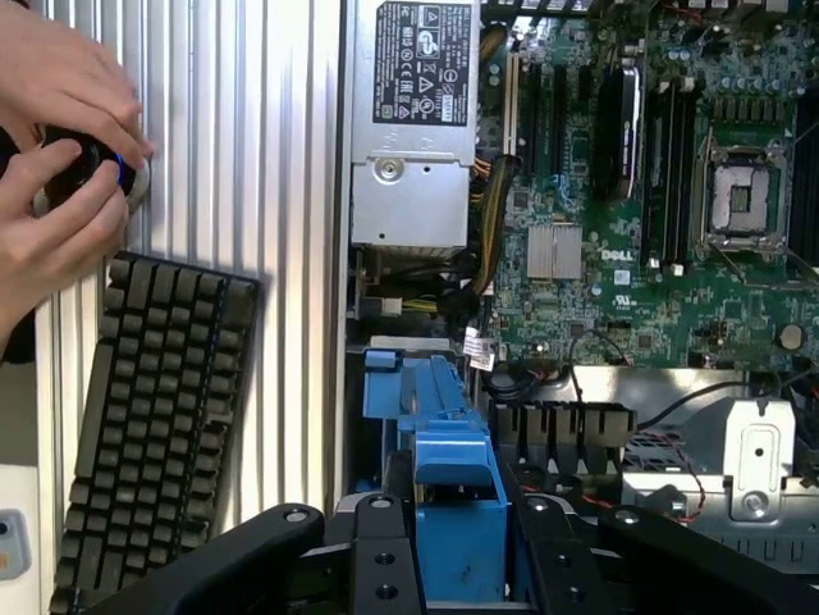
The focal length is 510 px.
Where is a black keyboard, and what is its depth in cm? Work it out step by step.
Position in the image: (166, 385)
Edges: (81, 431), (225, 456)
Size in the image = √((225 - 81)² + (456 - 431)²) = 146 px
Real size ≈ 12.1 cm
Distance from the camera = focal length · real size / size in the image = 510 · 12.1 / 146 = 42.3 cm
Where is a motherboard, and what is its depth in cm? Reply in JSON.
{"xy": [658, 122], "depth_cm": 39.9}
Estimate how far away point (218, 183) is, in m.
0.444
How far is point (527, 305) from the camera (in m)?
0.423
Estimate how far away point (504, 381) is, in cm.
43.2
